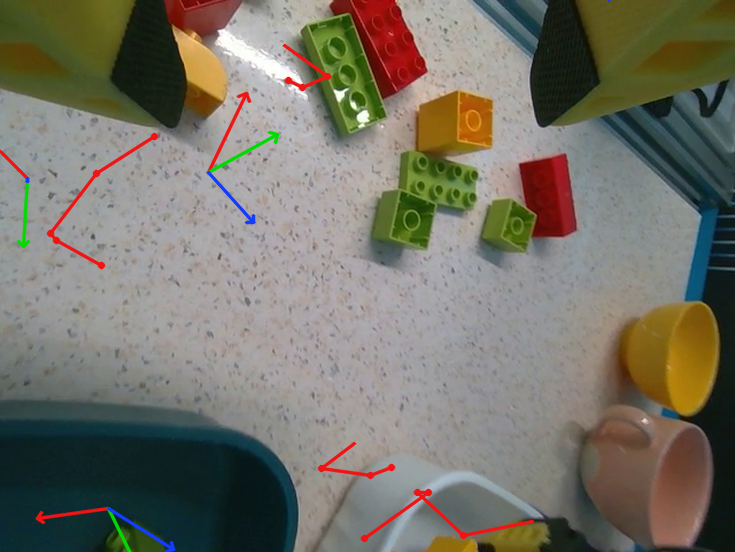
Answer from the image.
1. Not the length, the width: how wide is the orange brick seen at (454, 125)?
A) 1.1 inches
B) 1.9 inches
B) 1.9 inches
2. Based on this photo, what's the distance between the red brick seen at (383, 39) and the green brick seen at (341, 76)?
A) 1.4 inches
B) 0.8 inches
A) 1.4 inches
